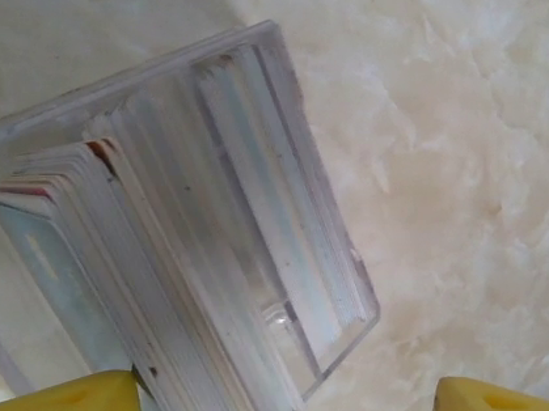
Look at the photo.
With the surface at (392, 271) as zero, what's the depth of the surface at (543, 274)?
It's 6.8 cm farther away.
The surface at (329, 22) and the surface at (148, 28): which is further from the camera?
My answer is the surface at (329, 22).
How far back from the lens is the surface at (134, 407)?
That's 9.1 cm.
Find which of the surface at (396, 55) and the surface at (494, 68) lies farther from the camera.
The farther one is the surface at (494, 68).
